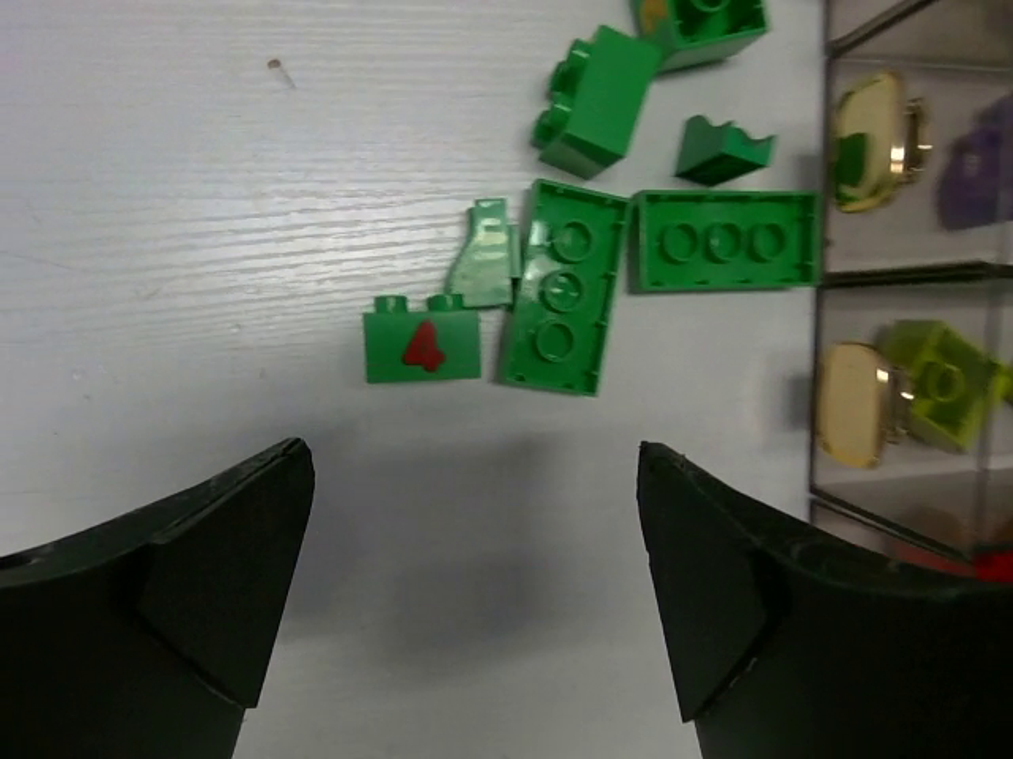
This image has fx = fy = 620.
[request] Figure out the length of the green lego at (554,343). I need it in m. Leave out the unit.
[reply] 0.063
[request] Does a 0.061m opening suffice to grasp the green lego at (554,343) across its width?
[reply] yep
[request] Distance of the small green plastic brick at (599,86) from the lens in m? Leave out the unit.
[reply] 0.171
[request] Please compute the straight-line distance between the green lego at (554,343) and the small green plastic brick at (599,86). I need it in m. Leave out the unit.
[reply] 0.076
